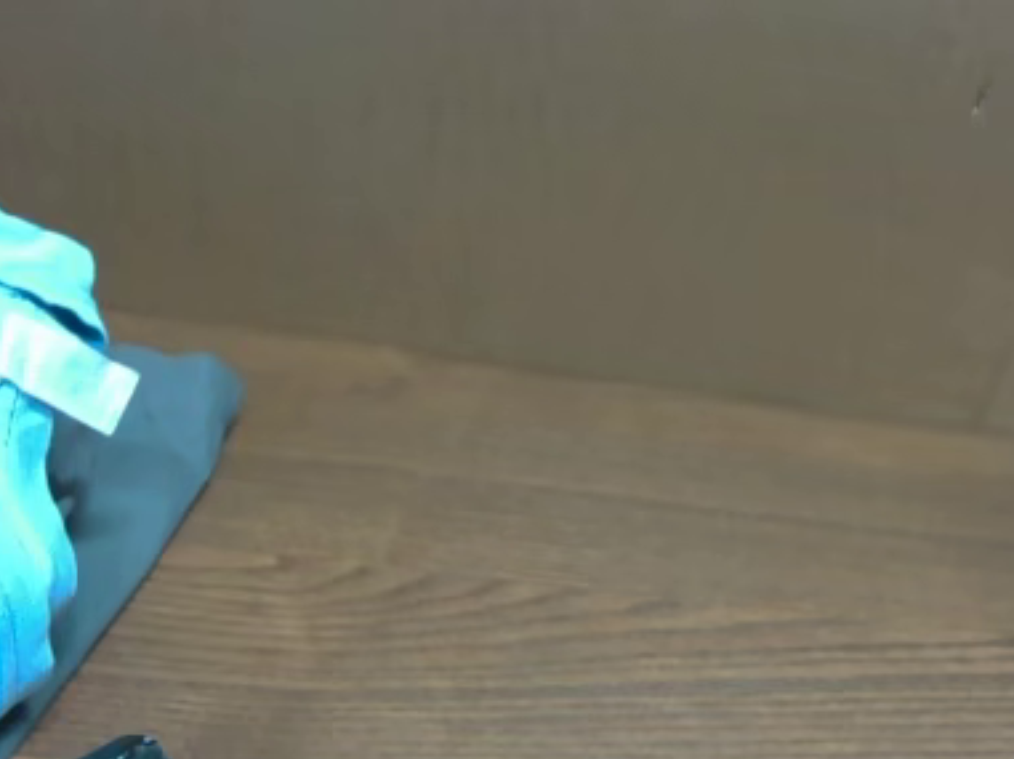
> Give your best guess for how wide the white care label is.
2.5 centimetres
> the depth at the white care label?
30.7 centimetres
